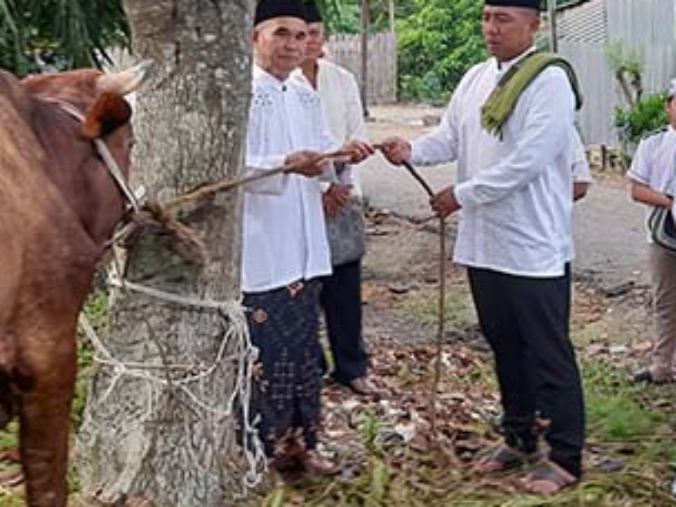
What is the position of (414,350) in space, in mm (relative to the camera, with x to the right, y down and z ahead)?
(447, 553, 7234)

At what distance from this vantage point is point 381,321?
825 centimetres

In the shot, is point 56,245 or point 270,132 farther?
point 270,132

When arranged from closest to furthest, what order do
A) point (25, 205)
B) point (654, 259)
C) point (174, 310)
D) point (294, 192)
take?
point (25, 205), point (174, 310), point (294, 192), point (654, 259)

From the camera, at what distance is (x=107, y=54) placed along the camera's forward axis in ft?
25.1

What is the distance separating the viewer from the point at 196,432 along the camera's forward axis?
3877 mm

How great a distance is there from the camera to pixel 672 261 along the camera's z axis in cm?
674

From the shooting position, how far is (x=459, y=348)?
289 inches

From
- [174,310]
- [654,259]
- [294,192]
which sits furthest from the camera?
[654,259]

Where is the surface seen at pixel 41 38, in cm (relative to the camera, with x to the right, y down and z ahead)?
(-162, -119, 706)

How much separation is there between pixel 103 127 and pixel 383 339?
4532 millimetres

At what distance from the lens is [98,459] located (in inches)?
155

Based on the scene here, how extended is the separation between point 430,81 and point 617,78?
44.6 ft

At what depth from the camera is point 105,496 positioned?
388 cm

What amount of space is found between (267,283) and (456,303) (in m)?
4.36

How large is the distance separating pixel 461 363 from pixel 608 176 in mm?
10498

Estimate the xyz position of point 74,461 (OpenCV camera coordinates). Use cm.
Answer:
(-82, 65, 411)

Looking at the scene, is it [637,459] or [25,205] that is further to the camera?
[637,459]

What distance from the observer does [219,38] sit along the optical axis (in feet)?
12.3

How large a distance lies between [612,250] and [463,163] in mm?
6105

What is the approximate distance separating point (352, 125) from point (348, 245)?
2.10 feet

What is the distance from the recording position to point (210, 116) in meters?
3.77

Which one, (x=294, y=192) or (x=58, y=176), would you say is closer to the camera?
(x=58, y=176)
